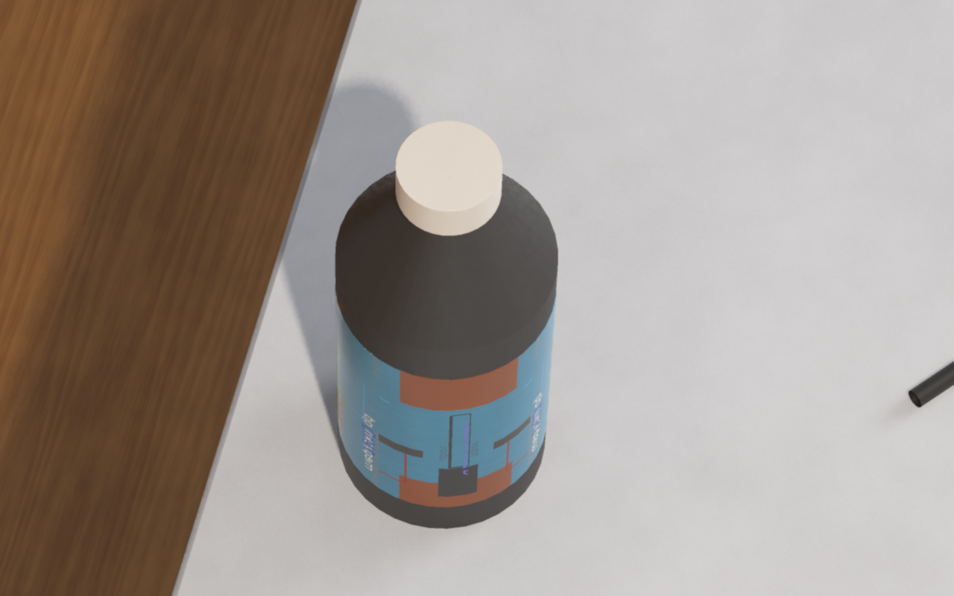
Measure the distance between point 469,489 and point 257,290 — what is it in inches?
30.41

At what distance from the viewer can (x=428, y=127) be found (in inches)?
46.38

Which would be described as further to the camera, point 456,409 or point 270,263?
point 270,263

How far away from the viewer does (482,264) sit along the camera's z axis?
118.7 centimetres

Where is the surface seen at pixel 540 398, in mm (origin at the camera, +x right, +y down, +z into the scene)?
(19, 31, 1261)

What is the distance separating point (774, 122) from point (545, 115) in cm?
7.6

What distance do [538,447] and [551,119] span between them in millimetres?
133

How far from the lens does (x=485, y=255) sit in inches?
46.73

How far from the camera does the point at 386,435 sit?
1.253 metres

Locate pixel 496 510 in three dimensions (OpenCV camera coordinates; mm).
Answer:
(6, 66, 1296)

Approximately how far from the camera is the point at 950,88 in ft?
4.532

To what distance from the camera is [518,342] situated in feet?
3.967

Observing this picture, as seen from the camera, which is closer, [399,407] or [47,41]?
[399,407]

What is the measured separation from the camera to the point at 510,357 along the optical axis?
1.213 metres

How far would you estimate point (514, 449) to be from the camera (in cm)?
126.8

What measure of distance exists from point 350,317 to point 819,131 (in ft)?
0.743

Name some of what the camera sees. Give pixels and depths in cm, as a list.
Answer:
- bottle [444,332]: 119.5 cm

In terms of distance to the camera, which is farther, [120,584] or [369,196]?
[120,584]
